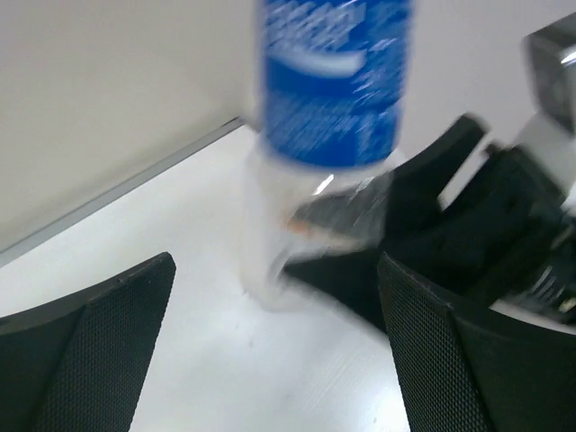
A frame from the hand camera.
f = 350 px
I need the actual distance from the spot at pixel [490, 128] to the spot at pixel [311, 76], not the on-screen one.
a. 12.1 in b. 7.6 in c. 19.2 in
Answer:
c. 19.2 in
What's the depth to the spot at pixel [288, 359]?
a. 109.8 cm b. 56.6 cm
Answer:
b. 56.6 cm
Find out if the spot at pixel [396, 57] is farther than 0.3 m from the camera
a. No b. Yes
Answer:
a. No
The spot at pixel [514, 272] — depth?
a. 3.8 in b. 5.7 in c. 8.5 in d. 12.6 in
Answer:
b. 5.7 in
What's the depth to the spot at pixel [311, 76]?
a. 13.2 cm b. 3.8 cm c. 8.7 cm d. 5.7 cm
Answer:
a. 13.2 cm
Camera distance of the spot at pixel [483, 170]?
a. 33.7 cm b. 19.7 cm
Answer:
b. 19.7 cm
